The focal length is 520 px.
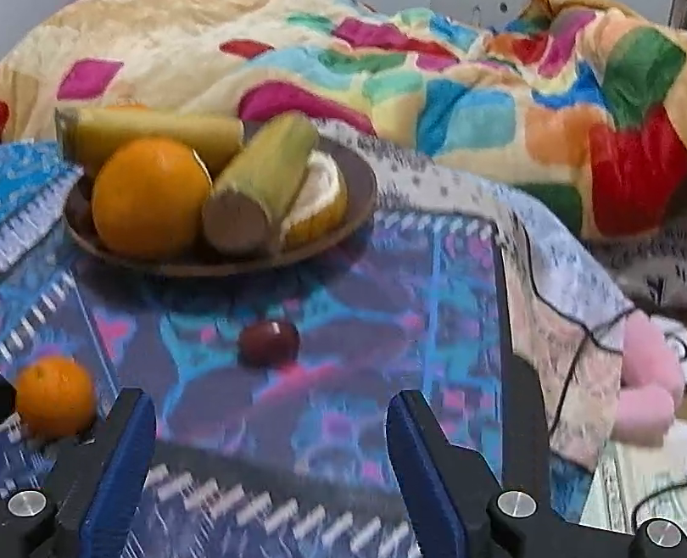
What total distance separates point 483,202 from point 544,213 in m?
0.208

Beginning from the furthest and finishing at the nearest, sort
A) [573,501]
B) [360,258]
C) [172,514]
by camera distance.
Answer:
[573,501] > [360,258] > [172,514]

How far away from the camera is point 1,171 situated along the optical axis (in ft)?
1.204

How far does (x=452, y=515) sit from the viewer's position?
79mm

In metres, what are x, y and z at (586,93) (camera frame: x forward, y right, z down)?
(0.633, 0.340, -0.248)

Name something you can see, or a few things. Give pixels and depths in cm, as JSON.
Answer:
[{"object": "heaped colourful blanket", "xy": [453, 79], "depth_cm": 62.8}, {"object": "small dark red fruit", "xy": [270, 342], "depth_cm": 22.2}, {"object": "brown plate", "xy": [351, 214], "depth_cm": 28.6}]

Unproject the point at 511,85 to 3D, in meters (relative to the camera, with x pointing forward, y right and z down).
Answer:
(0.661, 0.237, -0.261)

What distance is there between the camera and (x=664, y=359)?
0.443 meters

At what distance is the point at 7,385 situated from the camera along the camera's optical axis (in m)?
0.139

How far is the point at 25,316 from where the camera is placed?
0.773ft

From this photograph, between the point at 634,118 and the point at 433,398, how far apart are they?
0.560 metres

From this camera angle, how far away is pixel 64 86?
24.63 inches

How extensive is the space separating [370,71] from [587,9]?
1.514 ft

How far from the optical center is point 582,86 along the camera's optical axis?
658 millimetres

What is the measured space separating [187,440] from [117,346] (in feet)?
0.209

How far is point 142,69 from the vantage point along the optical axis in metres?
0.623

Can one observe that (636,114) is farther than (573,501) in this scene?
Yes

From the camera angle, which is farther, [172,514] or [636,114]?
[636,114]
